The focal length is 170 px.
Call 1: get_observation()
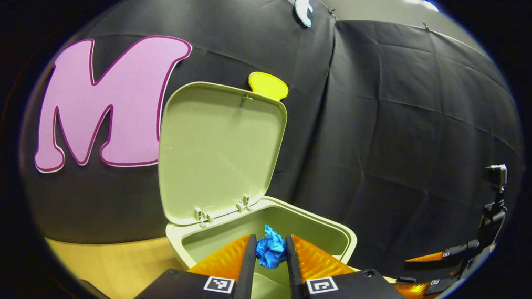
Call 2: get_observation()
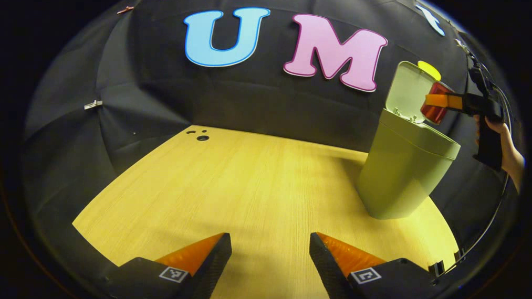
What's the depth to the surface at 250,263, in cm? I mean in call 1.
7.9cm

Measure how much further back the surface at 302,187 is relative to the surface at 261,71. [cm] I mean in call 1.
34.6cm

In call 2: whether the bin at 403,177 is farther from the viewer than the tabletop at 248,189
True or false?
false

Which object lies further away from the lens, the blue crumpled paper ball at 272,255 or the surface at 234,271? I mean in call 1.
the blue crumpled paper ball at 272,255

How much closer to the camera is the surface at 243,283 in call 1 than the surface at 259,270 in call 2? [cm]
16.1cm

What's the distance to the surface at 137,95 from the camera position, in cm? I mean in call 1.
23.4cm

